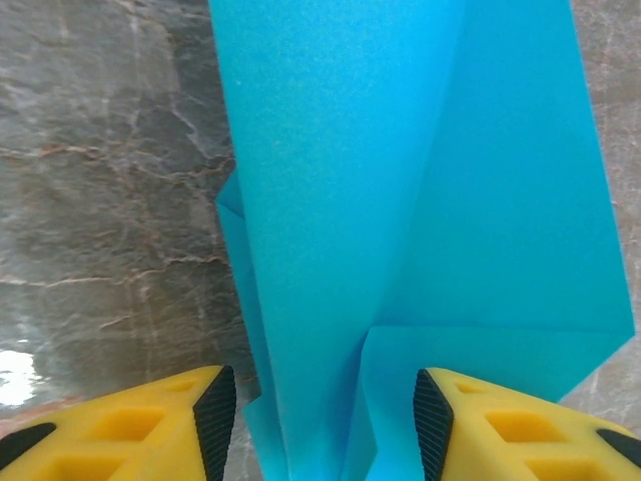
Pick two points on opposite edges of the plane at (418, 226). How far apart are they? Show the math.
Physical size: about 10.0 cm
Edge pixels: (228, 251), (611, 202)
Size in pixels = sqrt((611 - 228)^2 + (251 - 202)^2) = 386 px
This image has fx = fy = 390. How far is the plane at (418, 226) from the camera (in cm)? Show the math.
Distance from the camera = focal length * physical size / size in pixels = 390 * 10.0 / 386 = 10.1 cm
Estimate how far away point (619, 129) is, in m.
0.14
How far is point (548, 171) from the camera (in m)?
0.10
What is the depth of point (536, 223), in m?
0.10
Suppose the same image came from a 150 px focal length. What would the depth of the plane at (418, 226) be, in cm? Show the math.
Distance from the camera = focal length * physical size / size in pixels = 150 * 10.0 / 386 = 3.9 cm
